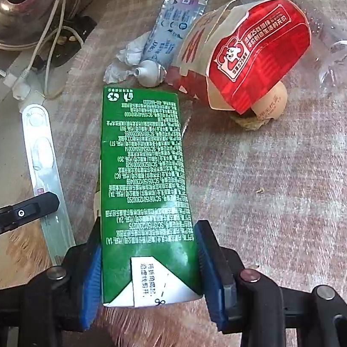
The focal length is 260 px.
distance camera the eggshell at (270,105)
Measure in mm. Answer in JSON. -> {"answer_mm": 181}
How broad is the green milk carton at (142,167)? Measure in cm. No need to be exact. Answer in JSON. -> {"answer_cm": 4}
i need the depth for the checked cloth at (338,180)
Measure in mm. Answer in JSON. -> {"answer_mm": 143}
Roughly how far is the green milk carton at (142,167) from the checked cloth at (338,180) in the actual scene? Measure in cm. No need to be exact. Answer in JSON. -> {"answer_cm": 14}
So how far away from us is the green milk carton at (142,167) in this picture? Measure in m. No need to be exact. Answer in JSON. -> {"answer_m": 0.11}
